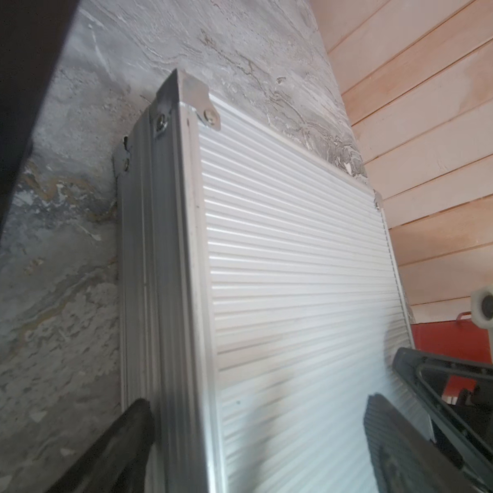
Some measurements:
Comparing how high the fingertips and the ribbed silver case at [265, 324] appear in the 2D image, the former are lower.
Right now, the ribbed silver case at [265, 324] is 2.8cm from the gripper tips.
